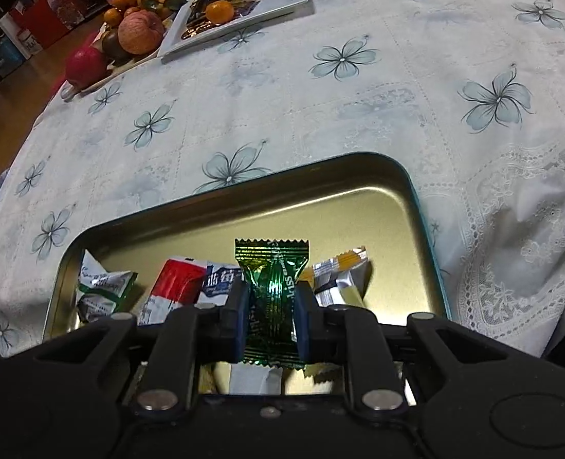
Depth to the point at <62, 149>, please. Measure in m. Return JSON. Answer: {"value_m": 0.526}
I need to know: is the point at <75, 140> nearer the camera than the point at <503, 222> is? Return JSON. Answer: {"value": false}
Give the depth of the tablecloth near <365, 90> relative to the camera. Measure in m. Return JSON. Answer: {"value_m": 0.347}
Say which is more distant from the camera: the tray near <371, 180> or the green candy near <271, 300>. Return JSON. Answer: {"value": "tray"}
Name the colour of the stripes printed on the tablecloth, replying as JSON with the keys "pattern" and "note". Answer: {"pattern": "flowers", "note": "The tablecloth has no printed stripes; it is white with blue-grey flowers."}
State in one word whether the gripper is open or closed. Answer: Closed
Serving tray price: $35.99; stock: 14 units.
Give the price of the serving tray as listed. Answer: $35.99
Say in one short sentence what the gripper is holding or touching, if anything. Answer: The gripper is holding a shiny green foil-wrapped candy.
